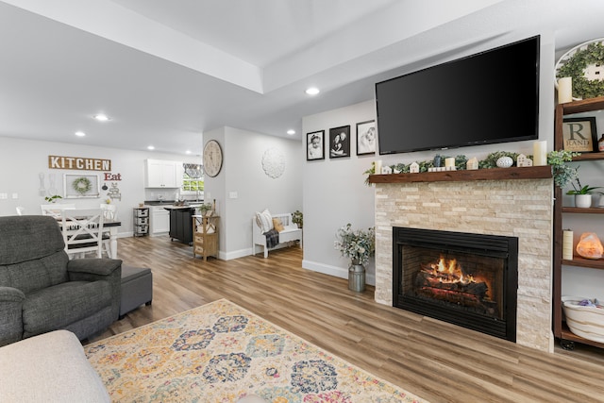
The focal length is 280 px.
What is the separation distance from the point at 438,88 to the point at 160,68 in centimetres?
261

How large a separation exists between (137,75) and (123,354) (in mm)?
2580

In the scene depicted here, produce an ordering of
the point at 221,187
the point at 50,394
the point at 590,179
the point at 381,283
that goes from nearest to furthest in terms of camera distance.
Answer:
the point at 50,394
the point at 590,179
the point at 381,283
the point at 221,187

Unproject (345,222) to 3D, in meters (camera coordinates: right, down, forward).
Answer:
(0.62, 0.29, 3.91)

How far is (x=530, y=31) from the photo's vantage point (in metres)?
2.09

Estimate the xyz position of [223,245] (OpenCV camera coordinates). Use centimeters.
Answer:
(-145, 82, 507)

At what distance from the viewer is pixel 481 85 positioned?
2.28 meters

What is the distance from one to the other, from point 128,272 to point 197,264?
188cm

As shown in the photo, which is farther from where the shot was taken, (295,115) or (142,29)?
(295,115)

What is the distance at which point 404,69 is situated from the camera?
2.71 m

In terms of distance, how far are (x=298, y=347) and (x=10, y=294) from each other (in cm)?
201

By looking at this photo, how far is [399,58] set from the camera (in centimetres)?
250

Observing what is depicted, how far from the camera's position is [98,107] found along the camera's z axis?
3859 mm

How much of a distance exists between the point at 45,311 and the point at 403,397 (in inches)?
97.7

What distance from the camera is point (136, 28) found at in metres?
2.30

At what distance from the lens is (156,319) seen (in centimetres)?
269

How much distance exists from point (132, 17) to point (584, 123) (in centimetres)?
382

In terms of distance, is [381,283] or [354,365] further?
[381,283]

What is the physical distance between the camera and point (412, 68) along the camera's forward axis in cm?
270

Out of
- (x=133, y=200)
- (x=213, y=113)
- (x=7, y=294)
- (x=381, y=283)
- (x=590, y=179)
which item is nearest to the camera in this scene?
(x=7, y=294)

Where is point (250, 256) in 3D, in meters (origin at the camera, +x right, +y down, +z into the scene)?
(-0.98, 1.04, 5.24)

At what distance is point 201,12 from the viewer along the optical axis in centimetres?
229

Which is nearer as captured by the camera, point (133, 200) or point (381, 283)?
point (381, 283)
